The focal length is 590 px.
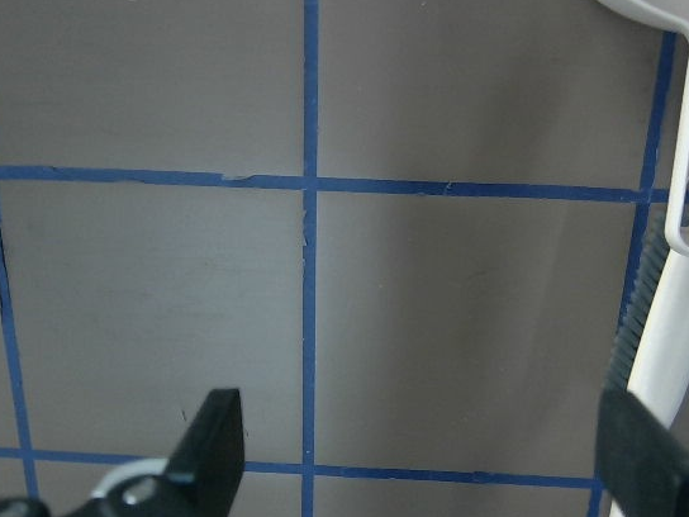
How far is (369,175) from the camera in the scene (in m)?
0.42

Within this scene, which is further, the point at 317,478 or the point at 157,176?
the point at 317,478

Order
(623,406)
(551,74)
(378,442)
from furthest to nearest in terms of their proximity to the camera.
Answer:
(378,442), (551,74), (623,406)

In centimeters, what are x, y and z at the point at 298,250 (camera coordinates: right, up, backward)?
(-3.4, 0.6, -43.6)

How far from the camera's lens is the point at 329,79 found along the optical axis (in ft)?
1.33

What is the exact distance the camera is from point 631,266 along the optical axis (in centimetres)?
41.9

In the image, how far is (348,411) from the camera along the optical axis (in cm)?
45.7

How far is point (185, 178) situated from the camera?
16.86 inches

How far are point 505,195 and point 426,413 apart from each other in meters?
0.18

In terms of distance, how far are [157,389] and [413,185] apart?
256 mm

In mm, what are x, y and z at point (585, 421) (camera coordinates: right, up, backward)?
(186, -126, -442)

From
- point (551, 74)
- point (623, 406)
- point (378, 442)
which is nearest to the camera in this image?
point (623, 406)

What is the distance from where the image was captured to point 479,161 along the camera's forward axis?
412 millimetres

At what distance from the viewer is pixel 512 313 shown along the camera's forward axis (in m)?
0.43

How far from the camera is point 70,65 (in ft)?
1.37

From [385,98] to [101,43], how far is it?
0.651 ft

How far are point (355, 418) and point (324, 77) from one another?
0.840 feet

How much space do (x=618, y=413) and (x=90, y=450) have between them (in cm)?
46.3

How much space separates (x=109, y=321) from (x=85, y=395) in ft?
0.22

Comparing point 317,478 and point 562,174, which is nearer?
point 562,174

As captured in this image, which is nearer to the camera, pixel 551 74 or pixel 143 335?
pixel 551 74

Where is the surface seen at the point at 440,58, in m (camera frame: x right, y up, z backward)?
(0.065, 0.136, -0.398)

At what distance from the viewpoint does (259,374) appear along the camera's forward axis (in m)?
0.46
